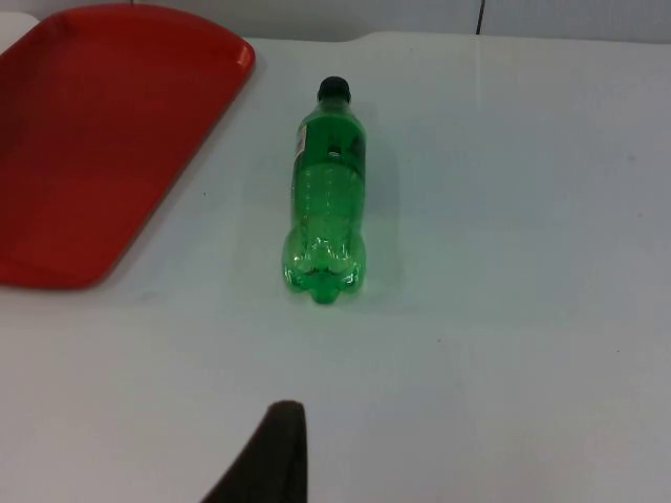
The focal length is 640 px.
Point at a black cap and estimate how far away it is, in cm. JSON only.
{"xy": [333, 86], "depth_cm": 59.5}
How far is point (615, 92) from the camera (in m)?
0.650
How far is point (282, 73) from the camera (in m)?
0.679
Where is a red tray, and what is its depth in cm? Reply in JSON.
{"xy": [115, 91], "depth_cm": 65.5}
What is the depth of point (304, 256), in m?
0.453
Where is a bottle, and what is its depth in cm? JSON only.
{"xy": [325, 252], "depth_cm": 44.9}
